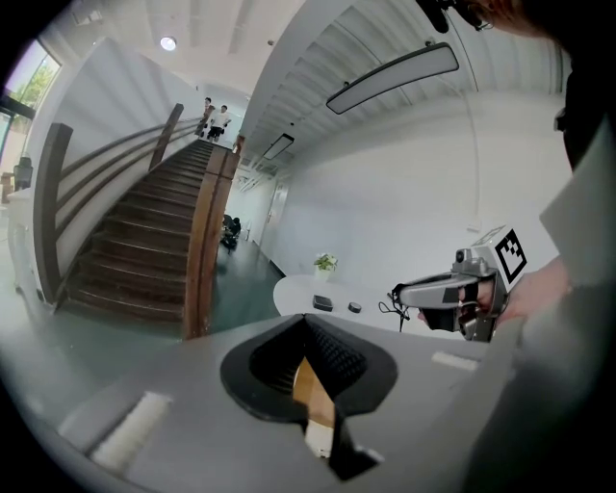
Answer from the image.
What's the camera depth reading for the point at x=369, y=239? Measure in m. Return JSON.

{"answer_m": 1.30}

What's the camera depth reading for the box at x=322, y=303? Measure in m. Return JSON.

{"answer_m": 0.47}

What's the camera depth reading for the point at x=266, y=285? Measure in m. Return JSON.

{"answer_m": 2.15}

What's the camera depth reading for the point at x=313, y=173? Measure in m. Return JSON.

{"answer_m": 2.34}

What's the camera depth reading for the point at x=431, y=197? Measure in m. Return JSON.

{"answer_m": 0.86}

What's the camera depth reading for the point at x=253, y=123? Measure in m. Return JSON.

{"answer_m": 1.89}

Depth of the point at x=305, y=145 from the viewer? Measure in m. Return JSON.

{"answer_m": 2.61}

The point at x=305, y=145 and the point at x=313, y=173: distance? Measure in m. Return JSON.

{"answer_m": 0.84}

